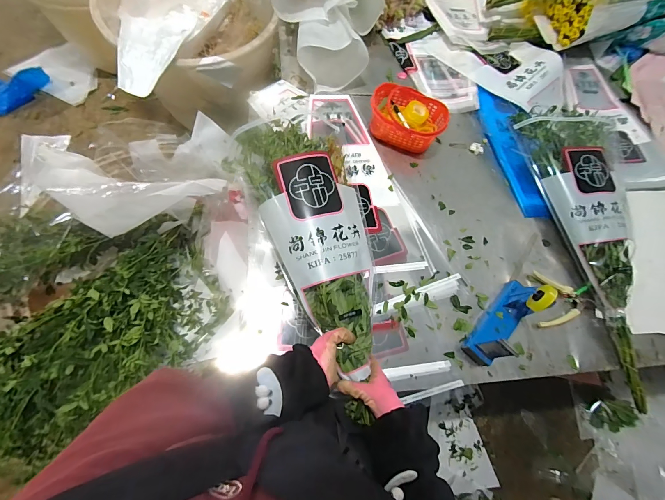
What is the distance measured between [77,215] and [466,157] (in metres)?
1.094

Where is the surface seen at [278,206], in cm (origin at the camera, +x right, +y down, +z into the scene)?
(-10.3, -8.3, 60.7)

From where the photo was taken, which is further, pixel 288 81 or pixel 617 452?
pixel 617 452

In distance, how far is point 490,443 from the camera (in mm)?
1352

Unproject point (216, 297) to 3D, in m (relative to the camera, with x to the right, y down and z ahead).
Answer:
(-0.363, 0.150, 0.990)

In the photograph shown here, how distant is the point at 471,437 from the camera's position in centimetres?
135.8

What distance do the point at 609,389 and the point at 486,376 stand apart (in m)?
1.242

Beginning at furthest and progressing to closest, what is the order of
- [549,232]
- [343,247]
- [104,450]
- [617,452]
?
1. [617,452]
2. [549,232]
3. [343,247]
4. [104,450]

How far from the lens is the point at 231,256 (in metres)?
1.011

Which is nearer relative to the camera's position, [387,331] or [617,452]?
[387,331]

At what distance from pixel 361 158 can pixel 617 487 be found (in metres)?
1.713

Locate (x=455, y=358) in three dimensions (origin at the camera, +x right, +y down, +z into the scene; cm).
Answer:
(27.4, 24.1, 70.1)

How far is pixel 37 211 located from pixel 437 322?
113.5cm

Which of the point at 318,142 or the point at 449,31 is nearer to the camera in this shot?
the point at 318,142

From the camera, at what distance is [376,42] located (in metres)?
1.011

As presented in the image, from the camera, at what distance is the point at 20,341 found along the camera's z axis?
28.31 inches

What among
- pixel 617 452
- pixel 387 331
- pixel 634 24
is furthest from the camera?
pixel 617 452

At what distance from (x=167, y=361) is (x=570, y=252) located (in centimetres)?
106.5

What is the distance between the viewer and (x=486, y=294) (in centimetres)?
78.6

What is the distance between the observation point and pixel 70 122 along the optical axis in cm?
168.4

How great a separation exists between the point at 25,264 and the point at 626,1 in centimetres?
181.5

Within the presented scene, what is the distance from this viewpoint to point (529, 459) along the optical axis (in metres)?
1.371

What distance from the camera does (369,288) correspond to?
625 mm
